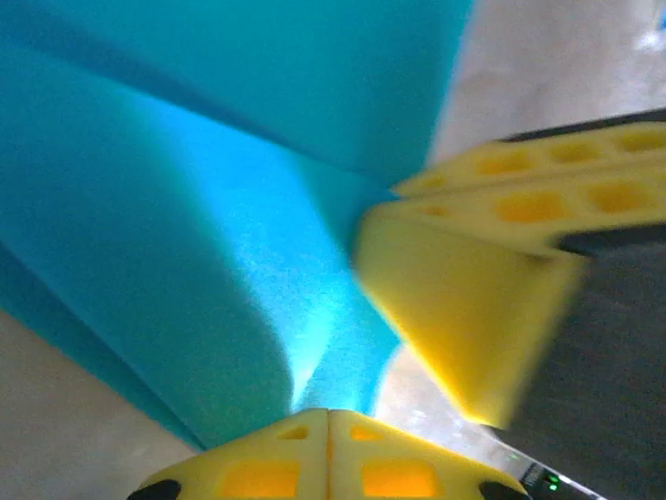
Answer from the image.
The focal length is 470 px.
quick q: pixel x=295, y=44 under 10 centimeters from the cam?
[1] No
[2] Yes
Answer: [2] Yes
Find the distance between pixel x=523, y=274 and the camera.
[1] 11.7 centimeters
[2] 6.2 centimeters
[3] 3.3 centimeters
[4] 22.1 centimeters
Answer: [2] 6.2 centimeters
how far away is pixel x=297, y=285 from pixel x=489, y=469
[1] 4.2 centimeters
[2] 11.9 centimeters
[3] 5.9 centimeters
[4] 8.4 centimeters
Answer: [1] 4.2 centimeters
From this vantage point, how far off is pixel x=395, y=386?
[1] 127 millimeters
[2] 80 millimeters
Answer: [1] 127 millimeters
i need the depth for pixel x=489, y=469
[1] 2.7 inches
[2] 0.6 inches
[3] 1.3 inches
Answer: [1] 2.7 inches
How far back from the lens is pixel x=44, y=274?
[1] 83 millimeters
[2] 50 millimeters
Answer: [2] 50 millimeters
